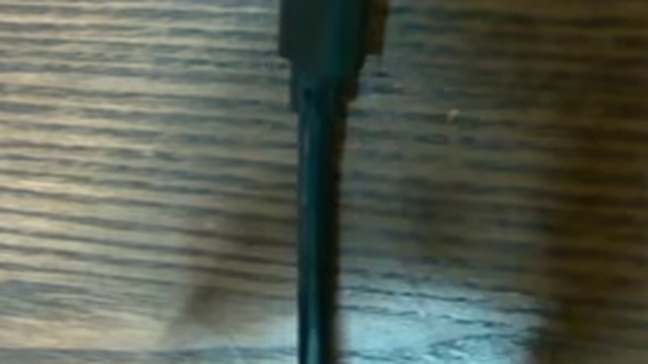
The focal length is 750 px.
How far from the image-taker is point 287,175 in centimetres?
10.2

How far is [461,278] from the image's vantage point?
0.330ft

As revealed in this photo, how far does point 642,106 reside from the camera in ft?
0.29

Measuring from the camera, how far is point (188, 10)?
97mm

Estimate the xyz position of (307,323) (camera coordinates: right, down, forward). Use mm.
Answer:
(-2, 20, 107)

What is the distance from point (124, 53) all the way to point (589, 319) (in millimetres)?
72

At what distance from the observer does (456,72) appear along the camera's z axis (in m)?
0.09

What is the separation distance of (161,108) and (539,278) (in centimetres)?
5.6

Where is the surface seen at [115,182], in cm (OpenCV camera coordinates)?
(-3.1, 0.0, 10.9)

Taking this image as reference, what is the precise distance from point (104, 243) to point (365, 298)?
0.134 ft

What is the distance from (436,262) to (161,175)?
1.60 inches

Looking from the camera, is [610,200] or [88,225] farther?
[88,225]

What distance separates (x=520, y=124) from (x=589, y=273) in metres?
0.02

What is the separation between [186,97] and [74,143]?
0.02 metres

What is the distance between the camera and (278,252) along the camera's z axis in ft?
0.35

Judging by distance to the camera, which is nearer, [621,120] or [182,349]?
[621,120]

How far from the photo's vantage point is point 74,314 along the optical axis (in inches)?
4.71

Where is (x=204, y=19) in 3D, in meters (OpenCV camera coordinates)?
(-0.016, -0.021, 0.097)

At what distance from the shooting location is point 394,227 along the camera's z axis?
0.10 m

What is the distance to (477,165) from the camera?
9.5 cm
